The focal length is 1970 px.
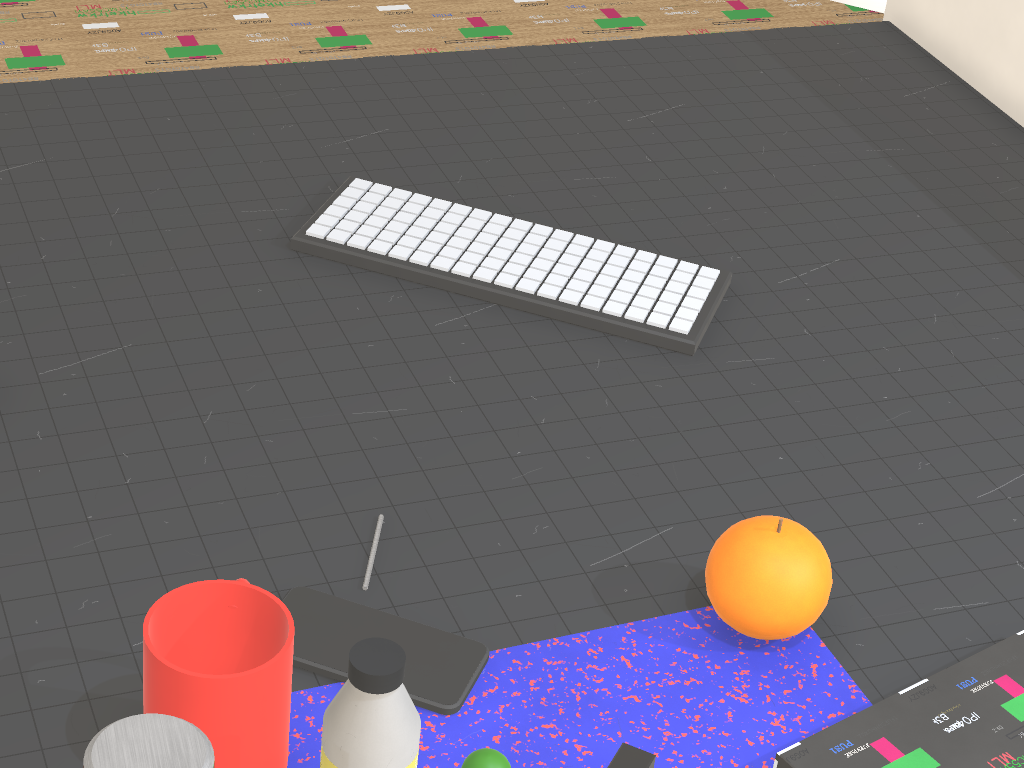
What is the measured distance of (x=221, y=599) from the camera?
115.7 cm

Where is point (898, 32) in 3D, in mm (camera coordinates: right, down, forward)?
(436, -397, 2225)

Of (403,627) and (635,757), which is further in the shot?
(403,627)

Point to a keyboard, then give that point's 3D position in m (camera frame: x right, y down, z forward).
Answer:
[516,263], at (0.004, -0.102, 1.673)

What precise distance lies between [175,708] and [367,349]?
517 mm

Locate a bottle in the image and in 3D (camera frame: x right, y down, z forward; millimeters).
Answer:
(372, 712), at (-73, 173, 1038)

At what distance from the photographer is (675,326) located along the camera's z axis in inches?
63.46

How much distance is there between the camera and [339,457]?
4.736 ft

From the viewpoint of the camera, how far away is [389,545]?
136.4 centimetres

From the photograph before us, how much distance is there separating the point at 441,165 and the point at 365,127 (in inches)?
3.90

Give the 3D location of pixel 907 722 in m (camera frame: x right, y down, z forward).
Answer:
(0.246, 0.211, 1.226)

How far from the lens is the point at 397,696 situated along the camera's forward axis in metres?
1.043

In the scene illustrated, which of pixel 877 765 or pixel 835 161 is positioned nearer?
pixel 877 765

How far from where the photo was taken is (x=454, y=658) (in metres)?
1.260

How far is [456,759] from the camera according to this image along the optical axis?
3.927ft

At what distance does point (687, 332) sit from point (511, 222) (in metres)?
0.217

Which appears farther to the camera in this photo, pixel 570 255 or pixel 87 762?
pixel 570 255

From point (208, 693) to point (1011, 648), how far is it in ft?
1.765

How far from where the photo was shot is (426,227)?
1.708 m
